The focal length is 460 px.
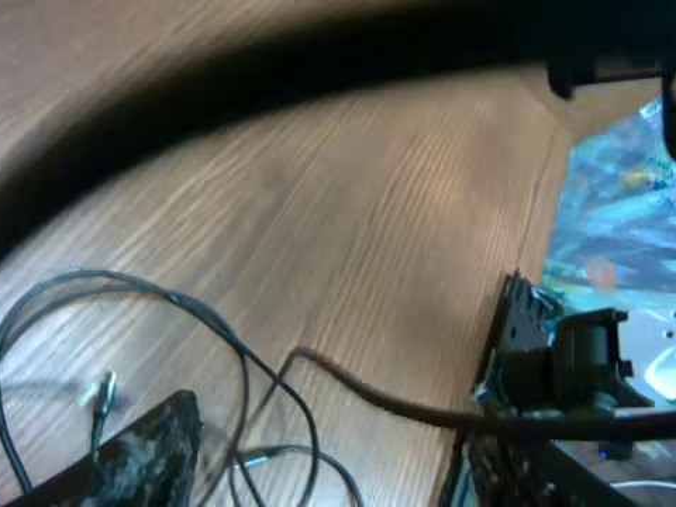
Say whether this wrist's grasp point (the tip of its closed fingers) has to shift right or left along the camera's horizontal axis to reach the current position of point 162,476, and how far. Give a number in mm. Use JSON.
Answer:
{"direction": "left", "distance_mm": 30}

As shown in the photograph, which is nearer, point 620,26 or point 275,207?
point 620,26

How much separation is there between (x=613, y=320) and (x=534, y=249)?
11.16 inches

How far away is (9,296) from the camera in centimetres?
31.8

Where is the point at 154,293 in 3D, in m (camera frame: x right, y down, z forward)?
(-0.148, 0.032, 0.369)

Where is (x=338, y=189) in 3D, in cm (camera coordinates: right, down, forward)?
(0.1, -7.1, 50.8)

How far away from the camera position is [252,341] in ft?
1.302

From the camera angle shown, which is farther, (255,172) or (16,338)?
(255,172)

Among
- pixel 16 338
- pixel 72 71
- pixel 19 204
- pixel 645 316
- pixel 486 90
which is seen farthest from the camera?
pixel 486 90

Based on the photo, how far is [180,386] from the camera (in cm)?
35.4

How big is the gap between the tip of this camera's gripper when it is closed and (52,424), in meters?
0.295

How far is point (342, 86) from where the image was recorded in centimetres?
57.2

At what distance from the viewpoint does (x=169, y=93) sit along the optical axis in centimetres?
44.1

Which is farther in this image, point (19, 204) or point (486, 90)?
point (486, 90)

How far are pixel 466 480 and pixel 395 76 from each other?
50.8 centimetres

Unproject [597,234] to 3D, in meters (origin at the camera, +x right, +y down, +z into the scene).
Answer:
(0.577, -0.043, 1.008)

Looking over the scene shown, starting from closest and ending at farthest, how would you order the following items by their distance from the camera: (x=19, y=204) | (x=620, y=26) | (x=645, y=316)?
(x=620, y=26), (x=19, y=204), (x=645, y=316)

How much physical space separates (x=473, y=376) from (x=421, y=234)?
0.571 ft

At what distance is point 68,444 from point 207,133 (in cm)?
28.9

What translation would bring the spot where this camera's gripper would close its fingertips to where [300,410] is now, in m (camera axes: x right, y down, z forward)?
(-0.032, 0.102, 0.302)

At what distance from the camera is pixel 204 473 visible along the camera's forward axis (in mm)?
341

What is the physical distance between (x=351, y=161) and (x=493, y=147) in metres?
0.281

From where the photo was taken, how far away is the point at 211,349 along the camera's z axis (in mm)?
377

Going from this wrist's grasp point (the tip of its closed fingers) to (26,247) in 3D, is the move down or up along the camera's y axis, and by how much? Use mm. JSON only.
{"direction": "up", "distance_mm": 39}

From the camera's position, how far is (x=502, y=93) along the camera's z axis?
0.771 meters

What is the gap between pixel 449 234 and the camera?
0.576m

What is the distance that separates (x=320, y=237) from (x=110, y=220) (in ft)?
0.640
